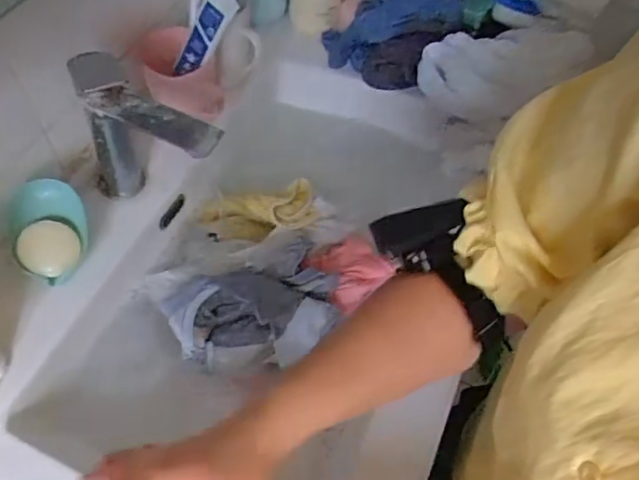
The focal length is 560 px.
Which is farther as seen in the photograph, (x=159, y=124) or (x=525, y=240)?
(x=159, y=124)

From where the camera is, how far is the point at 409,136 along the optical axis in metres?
0.80

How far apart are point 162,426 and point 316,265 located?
0.819 feet

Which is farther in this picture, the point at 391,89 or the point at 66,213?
the point at 391,89

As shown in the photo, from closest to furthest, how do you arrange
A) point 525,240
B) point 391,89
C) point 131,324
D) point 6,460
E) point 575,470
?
1. point 575,470
2. point 525,240
3. point 6,460
4. point 131,324
5. point 391,89

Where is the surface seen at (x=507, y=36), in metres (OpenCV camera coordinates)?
(0.220, -0.238, 0.670)

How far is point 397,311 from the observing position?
39.5 cm

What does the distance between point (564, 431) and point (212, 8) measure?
564 millimetres

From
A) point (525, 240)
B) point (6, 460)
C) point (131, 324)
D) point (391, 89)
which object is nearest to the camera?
point (525, 240)

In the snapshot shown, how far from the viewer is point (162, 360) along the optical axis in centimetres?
62.7

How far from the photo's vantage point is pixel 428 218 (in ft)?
1.33

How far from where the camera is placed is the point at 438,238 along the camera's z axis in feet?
1.32

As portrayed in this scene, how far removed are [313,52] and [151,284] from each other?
414 mm

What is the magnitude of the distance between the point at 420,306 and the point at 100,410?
1.201 feet

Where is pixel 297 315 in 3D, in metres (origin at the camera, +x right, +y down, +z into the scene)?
(-0.024, 0.084, 0.624)

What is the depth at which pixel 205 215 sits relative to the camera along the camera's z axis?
0.73 metres

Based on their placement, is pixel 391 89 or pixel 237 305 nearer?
pixel 237 305

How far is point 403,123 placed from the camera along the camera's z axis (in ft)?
2.65

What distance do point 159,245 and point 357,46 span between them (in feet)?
1.26

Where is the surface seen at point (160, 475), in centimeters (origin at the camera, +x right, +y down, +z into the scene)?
(-9.7, 14.3, 33.7)

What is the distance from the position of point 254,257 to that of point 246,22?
12.24 inches

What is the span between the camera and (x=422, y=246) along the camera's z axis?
40.4 centimetres

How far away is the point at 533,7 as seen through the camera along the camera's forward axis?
0.75 meters
